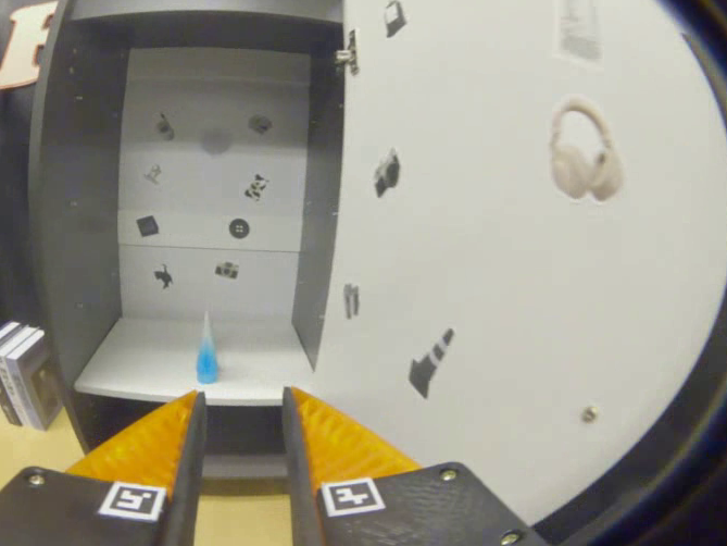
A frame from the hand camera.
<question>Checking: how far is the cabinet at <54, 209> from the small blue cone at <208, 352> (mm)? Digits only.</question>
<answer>294</answer>
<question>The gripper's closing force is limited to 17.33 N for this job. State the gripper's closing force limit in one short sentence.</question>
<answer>The closing force limit is 17.33 N.</answer>
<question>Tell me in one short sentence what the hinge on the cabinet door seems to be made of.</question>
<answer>The hinge seems to be made of metal.</answer>
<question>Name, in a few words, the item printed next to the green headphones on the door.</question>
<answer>The headphones are cream, not green.</answer>
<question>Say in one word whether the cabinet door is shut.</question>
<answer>No</answer>
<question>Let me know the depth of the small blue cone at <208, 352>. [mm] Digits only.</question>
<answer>437</answer>
